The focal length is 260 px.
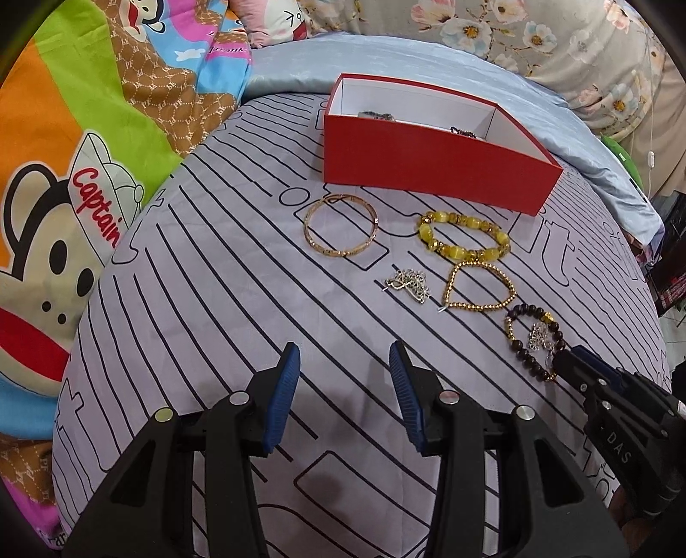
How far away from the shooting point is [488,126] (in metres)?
0.301

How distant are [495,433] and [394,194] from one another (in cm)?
19.9

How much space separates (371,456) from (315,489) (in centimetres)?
3.4

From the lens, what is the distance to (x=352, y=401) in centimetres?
12.9

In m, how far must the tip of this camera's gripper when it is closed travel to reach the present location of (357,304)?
0.038

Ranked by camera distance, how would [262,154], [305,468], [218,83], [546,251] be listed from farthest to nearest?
[218,83]
[262,154]
[546,251]
[305,468]

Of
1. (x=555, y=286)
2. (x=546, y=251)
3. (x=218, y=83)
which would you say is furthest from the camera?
(x=218, y=83)

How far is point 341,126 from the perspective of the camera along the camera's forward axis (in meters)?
0.175

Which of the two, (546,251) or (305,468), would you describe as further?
(546,251)

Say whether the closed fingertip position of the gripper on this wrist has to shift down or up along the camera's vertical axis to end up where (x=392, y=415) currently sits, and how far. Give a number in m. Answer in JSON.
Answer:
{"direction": "down", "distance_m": 0.038}

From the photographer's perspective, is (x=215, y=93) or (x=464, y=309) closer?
(x=464, y=309)

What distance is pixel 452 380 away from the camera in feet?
0.450

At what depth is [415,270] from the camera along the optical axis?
17.8 centimetres

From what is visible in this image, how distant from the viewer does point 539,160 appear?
0.168 m

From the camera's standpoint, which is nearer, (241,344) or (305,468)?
(305,468)

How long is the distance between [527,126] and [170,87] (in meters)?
0.594

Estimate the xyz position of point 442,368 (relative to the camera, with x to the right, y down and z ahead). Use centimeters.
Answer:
(5.8, 5.3, 14.1)

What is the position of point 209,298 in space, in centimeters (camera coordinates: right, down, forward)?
(-8.7, 1.3, 15.6)

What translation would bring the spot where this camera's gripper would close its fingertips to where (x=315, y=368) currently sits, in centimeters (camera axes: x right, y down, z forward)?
(-1.5, 1.4, 0.8)

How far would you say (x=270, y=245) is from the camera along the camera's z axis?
0.181 metres

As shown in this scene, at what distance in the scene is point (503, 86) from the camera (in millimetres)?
563

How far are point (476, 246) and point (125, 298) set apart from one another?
0.278 meters

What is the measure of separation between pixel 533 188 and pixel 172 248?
32.3 cm

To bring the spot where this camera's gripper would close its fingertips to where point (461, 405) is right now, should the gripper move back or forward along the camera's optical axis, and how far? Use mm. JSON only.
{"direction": "back", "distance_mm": 61}

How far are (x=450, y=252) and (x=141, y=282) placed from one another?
234 mm

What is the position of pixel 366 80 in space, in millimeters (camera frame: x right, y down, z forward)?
(31, -261, 276)

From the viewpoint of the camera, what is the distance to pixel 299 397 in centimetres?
12.9
